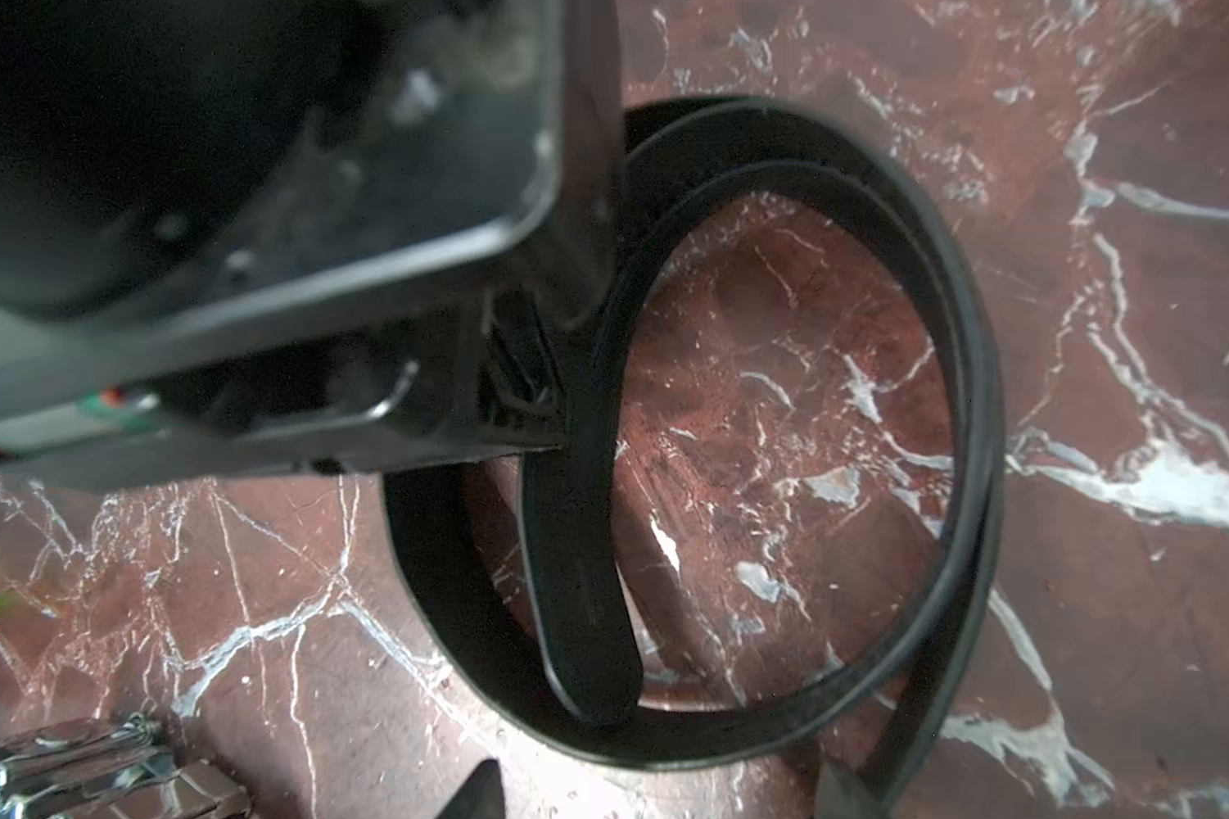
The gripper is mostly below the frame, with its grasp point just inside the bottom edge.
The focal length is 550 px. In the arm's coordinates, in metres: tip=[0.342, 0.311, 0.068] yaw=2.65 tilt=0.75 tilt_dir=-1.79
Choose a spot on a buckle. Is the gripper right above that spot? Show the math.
Buckle: at (79, 798)
Spot straight below the gripper: (707, 733)
Error right in the image ≈ -0.188 m
Error up in the image ≈ -0.024 m
Image right, in the arm's axes = (cos(yaw), sin(yaw)) = (cos(2.65), sin(2.65)) = (-0.882, 0.472)
Image up, in the arm's axes = (-sin(yaw), cos(yaw)) = (-0.472, -0.882)
Move = error right × image right + error up × image up = -0.188 × (-0.882, 0.472) + (-0.024) × (-0.472, -0.882) = (0.177, -0.068) m
New position = tip + move = (0.342, 0.311) + (0.177, -0.068) = (0.519, 0.243) m
Length of the move = √(0.177² + (-0.068)²) = 0.190 m
Lined up (within 0.02 m)? 0.190 ≥ 0.02, so no
